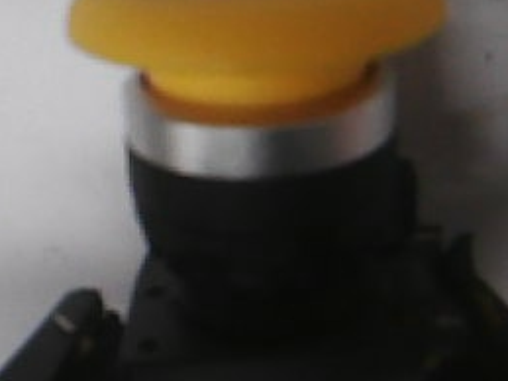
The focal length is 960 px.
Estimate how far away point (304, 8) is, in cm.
9.1
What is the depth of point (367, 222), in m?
0.10
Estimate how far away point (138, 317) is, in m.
0.11
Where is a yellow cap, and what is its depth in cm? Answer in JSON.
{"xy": [244, 22], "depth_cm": 9.0}
